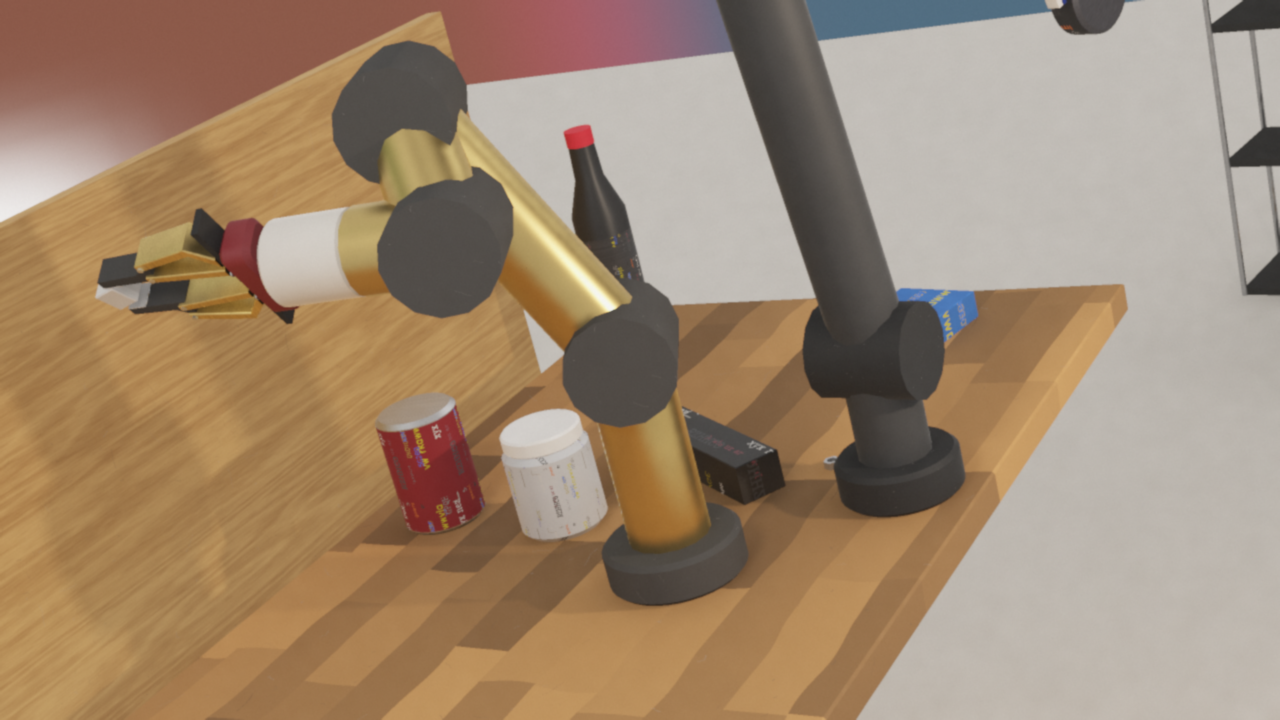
Let me know the depth of the jar @ (x=552, y=475).
1.58 metres

Let me know the depth of the can @ (x=430, y=463).
1.65 metres

Let me know the depth of the spot at pixel (x=384, y=319).
2.01 metres

Let me know the depth of the spot at pixel (x=627, y=435).
1.43 metres

